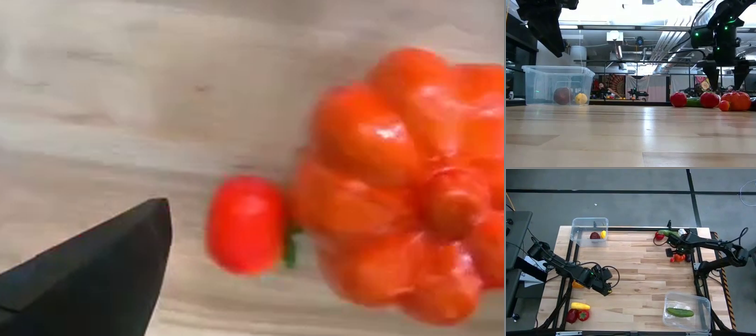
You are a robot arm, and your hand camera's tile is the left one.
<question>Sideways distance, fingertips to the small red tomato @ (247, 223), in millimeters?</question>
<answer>31 millimeters to the left</answer>
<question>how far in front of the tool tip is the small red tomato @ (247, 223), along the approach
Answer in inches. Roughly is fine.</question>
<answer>Around 2 inches</answer>
